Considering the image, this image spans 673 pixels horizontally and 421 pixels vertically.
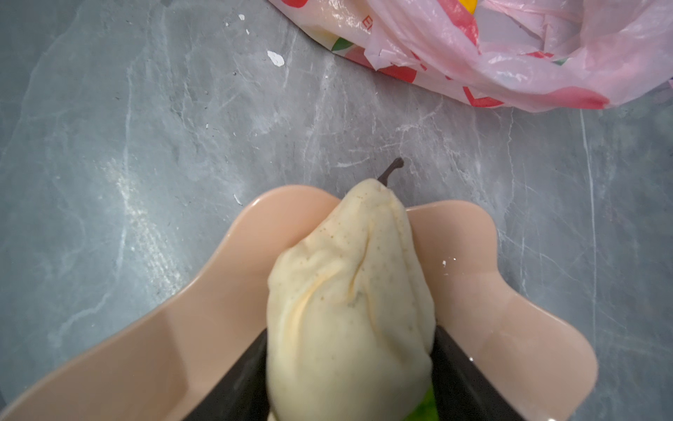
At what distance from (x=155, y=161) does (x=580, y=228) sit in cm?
36.7

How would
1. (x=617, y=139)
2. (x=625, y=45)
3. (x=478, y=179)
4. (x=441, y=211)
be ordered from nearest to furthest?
1. (x=441, y=211)
2. (x=625, y=45)
3. (x=478, y=179)
4. (x=617, y=139)

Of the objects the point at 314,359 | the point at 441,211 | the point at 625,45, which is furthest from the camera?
the point at 625,45

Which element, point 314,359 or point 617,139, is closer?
point 314,359

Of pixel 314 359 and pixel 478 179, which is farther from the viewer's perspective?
pixel 478 179

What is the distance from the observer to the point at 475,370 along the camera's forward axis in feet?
0.220

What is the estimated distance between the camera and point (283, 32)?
0.179m

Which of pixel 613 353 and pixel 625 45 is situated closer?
pixel 625 45

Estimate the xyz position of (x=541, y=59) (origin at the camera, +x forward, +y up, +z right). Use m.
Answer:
(0.139, 0.080, 0.111)

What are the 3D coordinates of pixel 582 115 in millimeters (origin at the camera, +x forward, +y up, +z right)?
(268, 94, 263)

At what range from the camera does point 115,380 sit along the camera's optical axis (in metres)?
0.080

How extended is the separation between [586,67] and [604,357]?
0.800 ft

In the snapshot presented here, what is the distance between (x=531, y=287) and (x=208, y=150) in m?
0.277

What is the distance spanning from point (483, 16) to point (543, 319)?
0.878 ft

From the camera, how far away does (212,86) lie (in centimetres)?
15.9

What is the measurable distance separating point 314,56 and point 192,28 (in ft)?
0.275

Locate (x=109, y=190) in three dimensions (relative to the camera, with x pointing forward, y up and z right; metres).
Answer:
(0.134, 0.007, -0.138)

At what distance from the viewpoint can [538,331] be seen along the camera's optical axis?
13.5cm

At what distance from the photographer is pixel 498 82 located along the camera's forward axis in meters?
0.138

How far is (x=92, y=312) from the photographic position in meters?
0.124

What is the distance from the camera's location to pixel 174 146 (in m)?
0.147

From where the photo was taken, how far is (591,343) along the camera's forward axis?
0.718ft
